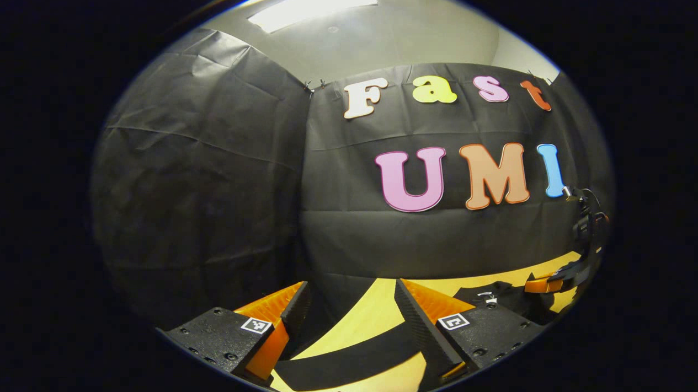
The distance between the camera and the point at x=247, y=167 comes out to 546 millimetres.
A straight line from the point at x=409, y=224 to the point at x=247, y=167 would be 672 millimetres long.
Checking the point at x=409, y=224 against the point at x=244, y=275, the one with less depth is the point at x=244, y=275.
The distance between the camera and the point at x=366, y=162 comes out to 795 millimetres.
